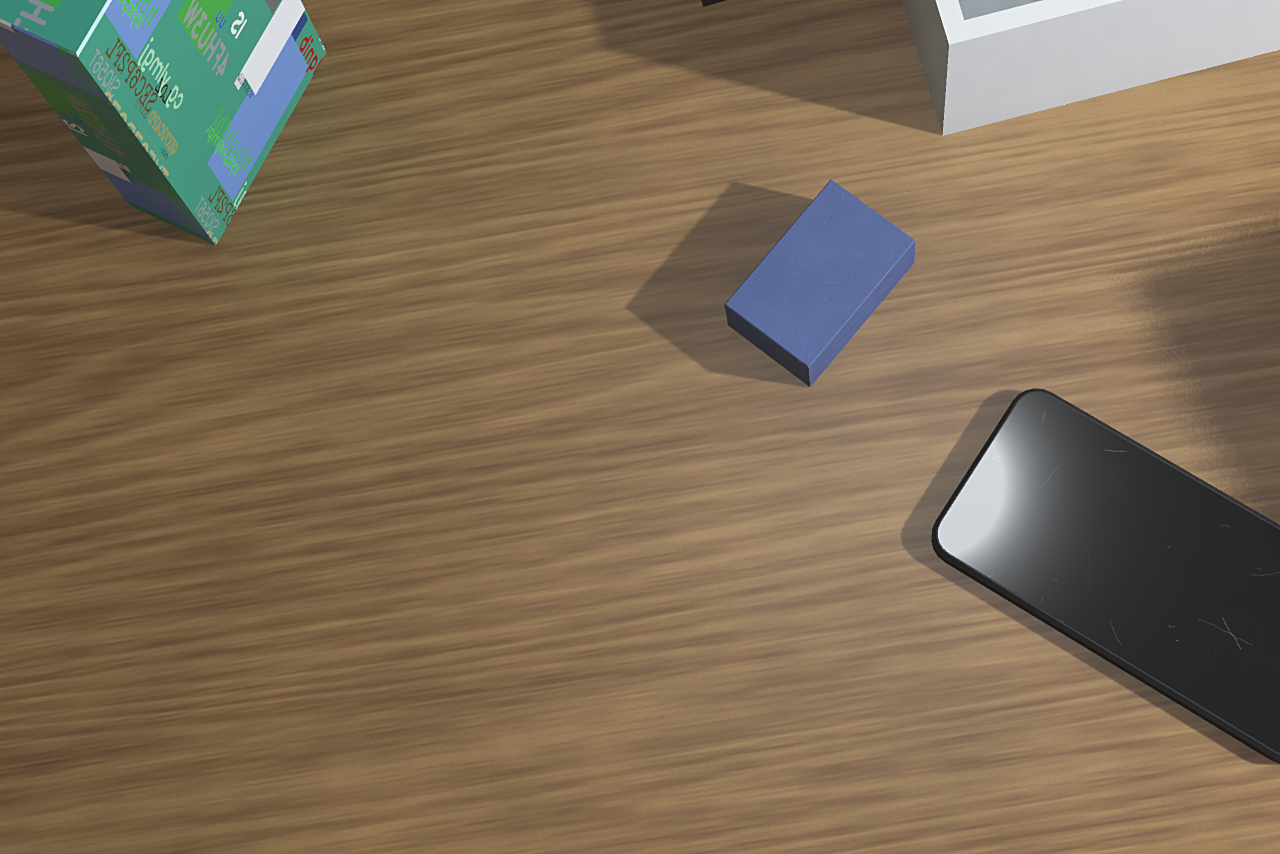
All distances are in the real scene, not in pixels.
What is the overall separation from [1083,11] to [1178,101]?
84mm

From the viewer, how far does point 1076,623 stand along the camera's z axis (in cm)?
79.8

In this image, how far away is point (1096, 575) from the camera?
2.632 ft

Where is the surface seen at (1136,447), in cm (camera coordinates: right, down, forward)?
(16.8, 0.7, 81.3)

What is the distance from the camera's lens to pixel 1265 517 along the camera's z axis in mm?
804

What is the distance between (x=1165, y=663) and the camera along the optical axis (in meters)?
0.792

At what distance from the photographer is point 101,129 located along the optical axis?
79.2cm

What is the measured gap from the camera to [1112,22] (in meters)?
0.803

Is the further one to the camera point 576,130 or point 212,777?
point 576,130

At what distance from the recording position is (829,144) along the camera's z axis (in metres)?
0.864

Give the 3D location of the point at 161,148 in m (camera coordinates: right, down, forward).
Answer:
(-0.159, -0.092, 0.799)

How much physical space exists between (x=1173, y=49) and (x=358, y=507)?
1.066 feet

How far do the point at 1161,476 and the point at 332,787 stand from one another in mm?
298

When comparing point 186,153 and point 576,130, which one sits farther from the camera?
point 576,130

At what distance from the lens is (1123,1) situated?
0.789 meters

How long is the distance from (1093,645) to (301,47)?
13.80 inches

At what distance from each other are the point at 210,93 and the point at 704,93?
0.586 feet

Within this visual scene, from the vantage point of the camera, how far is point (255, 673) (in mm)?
828

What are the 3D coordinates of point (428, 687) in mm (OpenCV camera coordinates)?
(-72, 89, 821)

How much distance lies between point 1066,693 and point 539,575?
0.598ft
